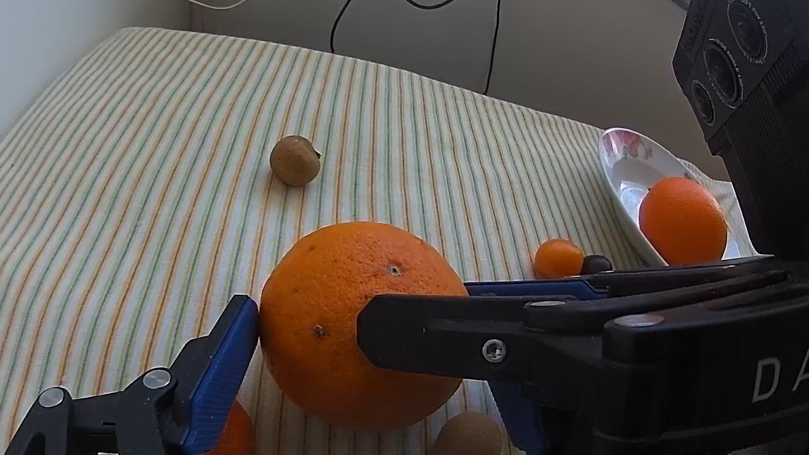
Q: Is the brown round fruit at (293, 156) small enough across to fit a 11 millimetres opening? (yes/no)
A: no
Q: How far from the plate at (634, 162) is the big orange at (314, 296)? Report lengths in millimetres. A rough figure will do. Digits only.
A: 314
